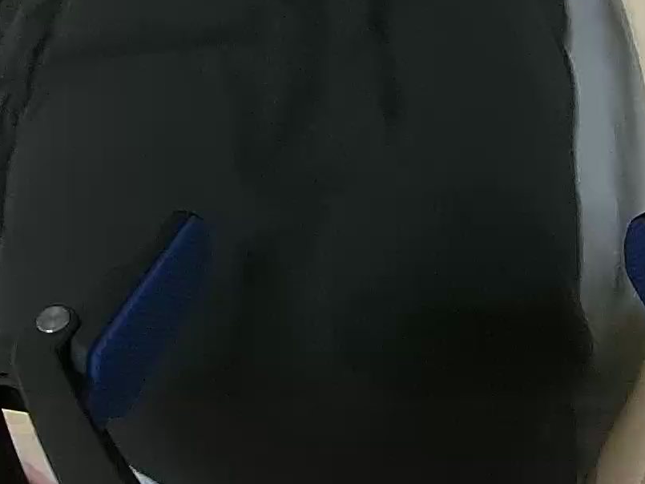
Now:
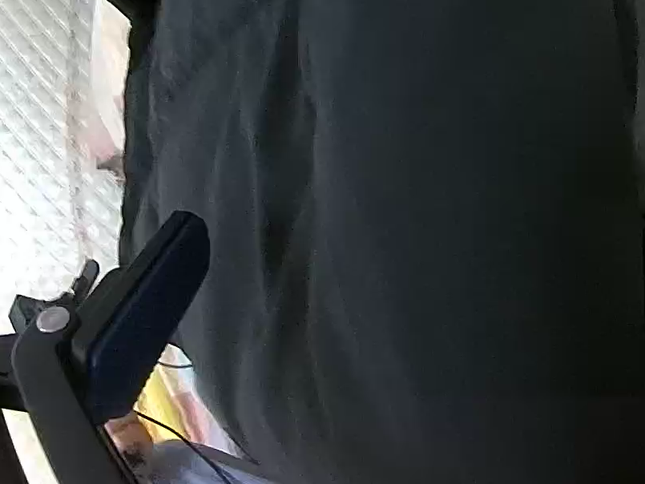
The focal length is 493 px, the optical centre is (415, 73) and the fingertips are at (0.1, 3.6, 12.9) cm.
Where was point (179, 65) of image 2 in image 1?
[97, 37]
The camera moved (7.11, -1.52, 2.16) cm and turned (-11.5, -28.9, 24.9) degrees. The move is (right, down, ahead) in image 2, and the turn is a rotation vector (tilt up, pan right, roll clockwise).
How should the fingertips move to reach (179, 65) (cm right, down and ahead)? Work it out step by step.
In image 1: (97, 37)
Lens distortion: too large to triangulate
Depth: about 22.1 cm
Right of the camera: about -11.5 cm
Down from the camera: about -0.4 cm
From the fingertips = (right, down, depth) - fingertips = (-11.5, -0.4, 22.1) - (0.1, 3.6, 12.9) = (-11.6, -4.0, 9.2) cm
Between the fingers? no
